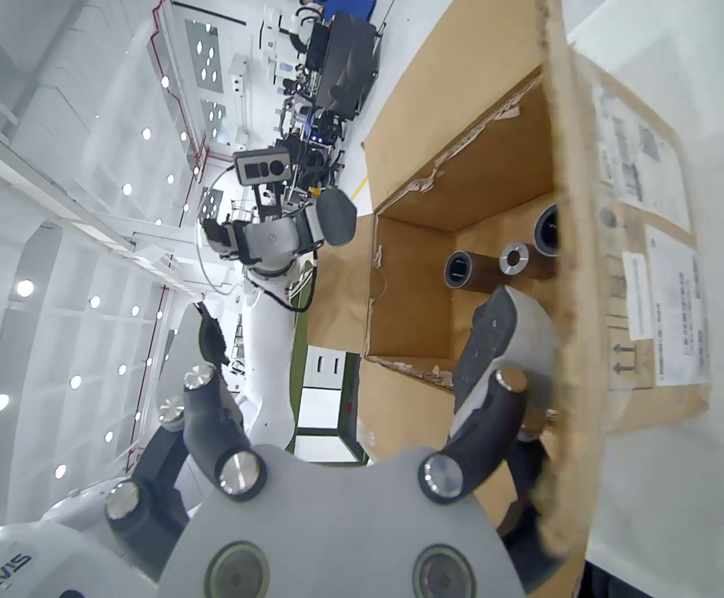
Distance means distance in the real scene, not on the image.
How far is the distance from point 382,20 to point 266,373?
4.161 metres

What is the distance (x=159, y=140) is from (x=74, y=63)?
7.917ft

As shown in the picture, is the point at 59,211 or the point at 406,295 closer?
the point at 406,295

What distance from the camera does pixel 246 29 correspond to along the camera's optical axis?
15.631 feet

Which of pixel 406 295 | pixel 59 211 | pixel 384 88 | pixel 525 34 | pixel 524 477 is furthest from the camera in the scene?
pixel 59 211

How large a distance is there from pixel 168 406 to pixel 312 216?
24.1 centimetres

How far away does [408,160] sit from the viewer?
32.6 centimetres

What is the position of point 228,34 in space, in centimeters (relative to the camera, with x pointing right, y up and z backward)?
(-240.2, 498.8, -489.0)

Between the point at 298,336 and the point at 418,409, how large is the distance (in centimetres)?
75.9

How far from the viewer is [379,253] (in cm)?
43.8

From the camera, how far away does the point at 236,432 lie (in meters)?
0.069

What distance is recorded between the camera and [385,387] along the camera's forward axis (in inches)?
12.64

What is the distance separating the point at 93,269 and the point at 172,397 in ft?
22.758

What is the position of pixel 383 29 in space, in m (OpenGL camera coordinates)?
(0.371, 3.046, -2.951)

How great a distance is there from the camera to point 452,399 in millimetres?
214

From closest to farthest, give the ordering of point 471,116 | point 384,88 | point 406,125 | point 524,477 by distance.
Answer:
point 524,477
point 471,116
point 406,125
point 384,88

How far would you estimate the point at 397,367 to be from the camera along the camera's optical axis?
307mm

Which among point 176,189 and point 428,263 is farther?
point 176,189

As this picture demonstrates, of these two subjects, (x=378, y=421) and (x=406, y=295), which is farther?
(x=406, y=295)

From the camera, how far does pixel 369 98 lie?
10.964 ft

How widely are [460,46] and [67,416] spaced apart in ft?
23.446

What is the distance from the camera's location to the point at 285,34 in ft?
9.074

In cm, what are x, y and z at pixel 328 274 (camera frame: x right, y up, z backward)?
(-4.3, 2.5, -47.8)
